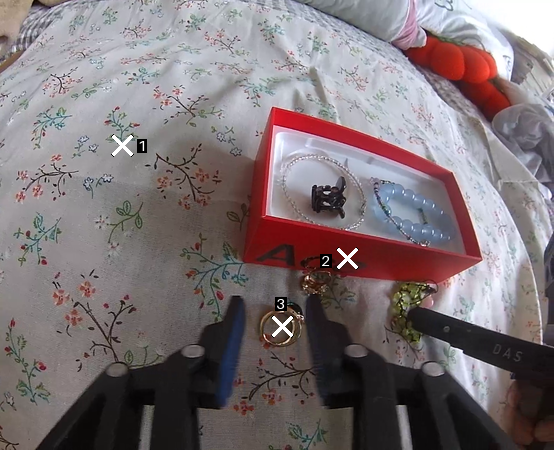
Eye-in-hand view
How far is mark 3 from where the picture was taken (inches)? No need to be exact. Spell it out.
six inches
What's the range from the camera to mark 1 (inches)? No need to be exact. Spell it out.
seven inches
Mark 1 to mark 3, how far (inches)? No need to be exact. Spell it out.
seven inches
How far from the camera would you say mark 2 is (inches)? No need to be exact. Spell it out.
six inches
